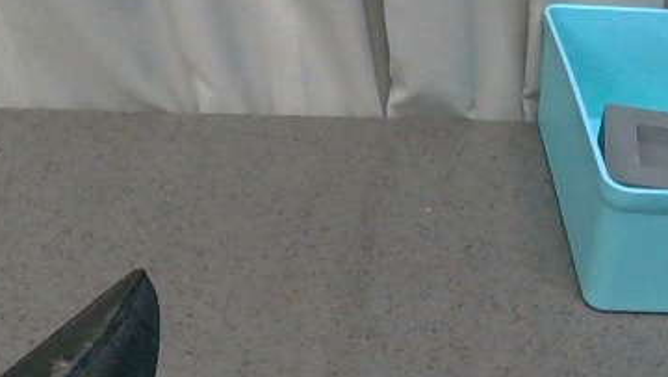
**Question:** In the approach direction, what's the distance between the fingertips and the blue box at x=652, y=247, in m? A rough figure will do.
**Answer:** 0.26

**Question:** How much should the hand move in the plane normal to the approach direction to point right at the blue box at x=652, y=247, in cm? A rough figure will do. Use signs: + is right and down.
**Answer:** 14, 19

